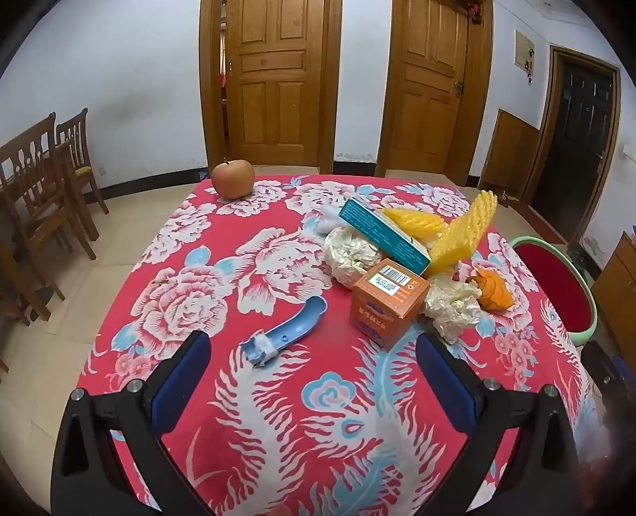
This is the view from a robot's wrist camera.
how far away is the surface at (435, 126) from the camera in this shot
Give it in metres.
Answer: Around 1.815 metres.
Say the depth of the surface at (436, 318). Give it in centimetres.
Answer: Around 17.5 centimetres.
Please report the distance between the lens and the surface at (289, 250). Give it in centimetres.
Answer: Around 27.8 centimetres.
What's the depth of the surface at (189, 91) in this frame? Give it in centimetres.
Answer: Around 125.6 centimetres.
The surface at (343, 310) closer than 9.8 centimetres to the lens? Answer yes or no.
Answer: No.
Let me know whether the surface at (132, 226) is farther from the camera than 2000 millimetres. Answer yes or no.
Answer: No.
